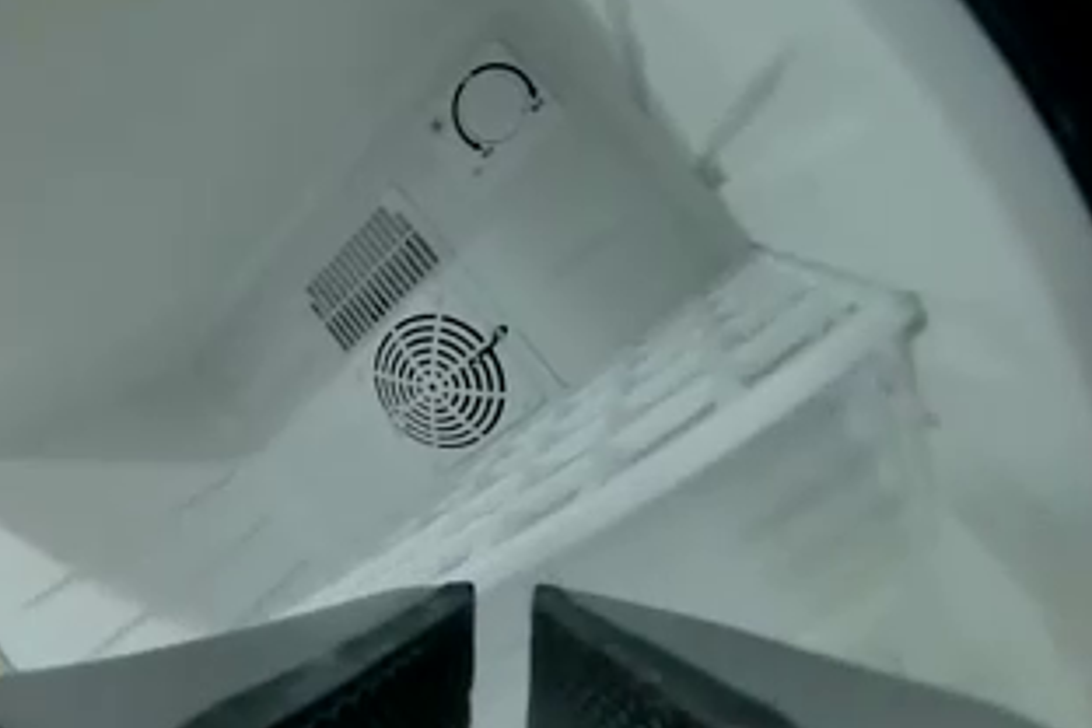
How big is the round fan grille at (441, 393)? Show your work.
True size ≈ 7.9 cm
Edges: (441, 313), (441, 449)
Size in the image = 449 − 313 = 136 px
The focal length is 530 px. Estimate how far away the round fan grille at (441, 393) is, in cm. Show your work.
Depth = focal length × true size ÷ size in the image = 530 × 7.9 ÷ 136 = 30.8 cm
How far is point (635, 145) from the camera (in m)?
0.24
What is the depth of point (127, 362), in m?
0.28
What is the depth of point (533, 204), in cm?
25.9
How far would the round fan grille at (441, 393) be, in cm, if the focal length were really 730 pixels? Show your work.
Depth = focal length × true size ÷ size in the image = 730 × 7.9 ÷ 136 = 42.4 cm
